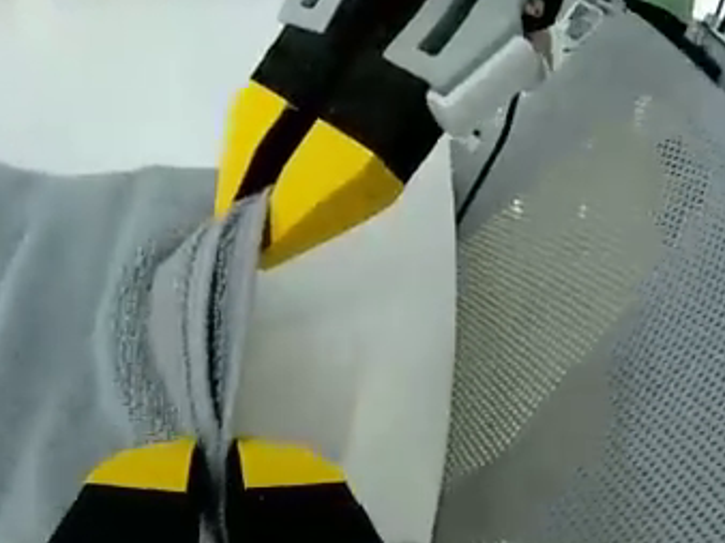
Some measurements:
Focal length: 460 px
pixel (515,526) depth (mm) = 170
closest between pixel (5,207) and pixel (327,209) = pixel (327,209)
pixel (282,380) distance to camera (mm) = 200
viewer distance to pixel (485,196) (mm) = 296
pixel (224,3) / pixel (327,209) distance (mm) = 444
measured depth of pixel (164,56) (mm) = 338
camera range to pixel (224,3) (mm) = 433
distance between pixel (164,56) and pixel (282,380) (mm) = 305
